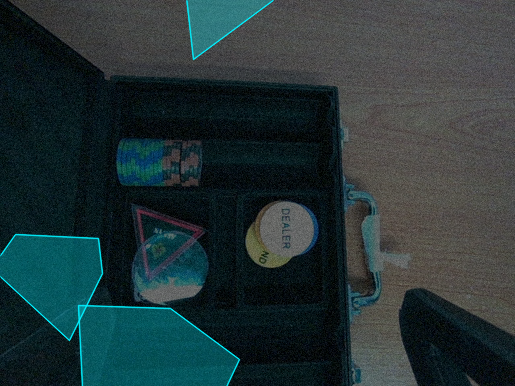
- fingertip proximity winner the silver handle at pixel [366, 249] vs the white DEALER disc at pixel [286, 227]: white DEALER disc
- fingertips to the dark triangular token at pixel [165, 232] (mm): 186
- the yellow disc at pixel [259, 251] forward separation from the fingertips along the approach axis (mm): 160
